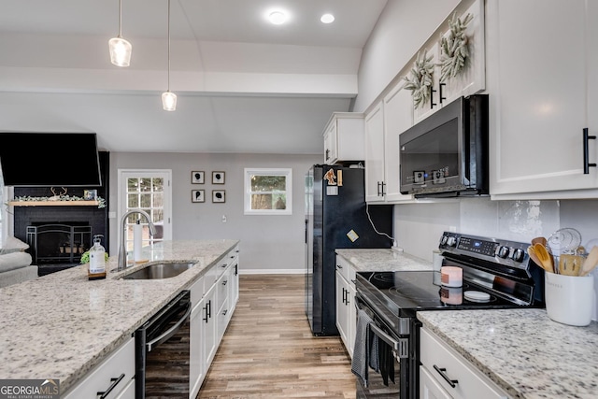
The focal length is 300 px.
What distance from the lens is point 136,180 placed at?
18.2 feet

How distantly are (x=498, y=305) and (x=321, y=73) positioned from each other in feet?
10.1

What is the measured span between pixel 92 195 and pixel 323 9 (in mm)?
4973

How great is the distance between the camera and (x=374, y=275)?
1.86 metres

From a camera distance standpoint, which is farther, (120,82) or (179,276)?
(120,82)

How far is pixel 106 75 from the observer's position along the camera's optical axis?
3.44m

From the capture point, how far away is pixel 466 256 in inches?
67.6

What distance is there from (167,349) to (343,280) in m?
1.62

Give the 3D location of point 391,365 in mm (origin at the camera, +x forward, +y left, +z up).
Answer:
(1320, -404, -723)

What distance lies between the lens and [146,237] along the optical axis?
5.67m

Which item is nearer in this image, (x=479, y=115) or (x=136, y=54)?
(x=479, y=115)

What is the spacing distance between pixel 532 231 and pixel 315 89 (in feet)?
9.26

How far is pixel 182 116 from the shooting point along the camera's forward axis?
4.49m

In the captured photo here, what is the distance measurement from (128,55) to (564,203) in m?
2.55

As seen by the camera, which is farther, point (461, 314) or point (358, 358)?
point (358, 358)

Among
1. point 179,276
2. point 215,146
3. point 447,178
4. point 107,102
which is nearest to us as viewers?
point 447,178

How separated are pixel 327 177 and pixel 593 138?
7.15 ft

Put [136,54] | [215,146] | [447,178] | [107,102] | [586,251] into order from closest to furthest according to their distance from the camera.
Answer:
[586,251], [447,178], [136,54], [107,102], [215,146]

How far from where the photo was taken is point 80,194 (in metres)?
5.44

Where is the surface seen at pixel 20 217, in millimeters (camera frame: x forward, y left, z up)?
(5363, 4924, -313)

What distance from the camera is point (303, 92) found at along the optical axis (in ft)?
11.9

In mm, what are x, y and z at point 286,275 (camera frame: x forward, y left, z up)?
(5484, 228, -1366)

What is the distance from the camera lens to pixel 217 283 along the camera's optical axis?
253 centimetres
